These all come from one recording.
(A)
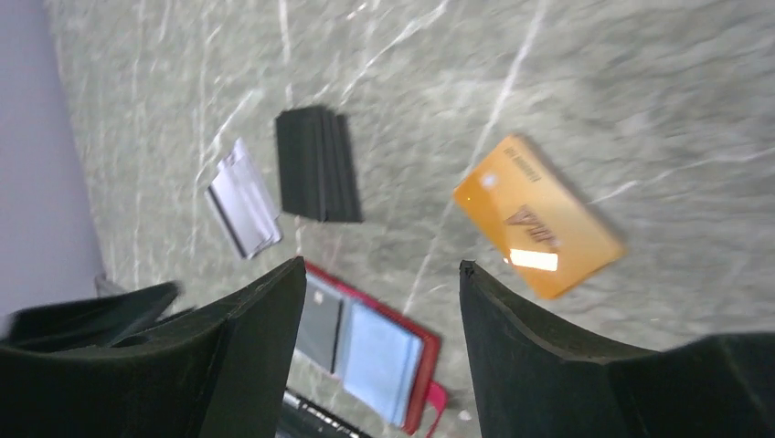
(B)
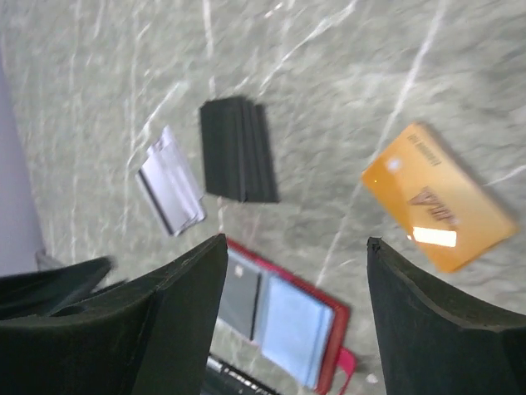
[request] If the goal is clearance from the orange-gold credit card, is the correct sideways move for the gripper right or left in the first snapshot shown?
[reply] Left.
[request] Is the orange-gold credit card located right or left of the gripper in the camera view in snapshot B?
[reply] Right.
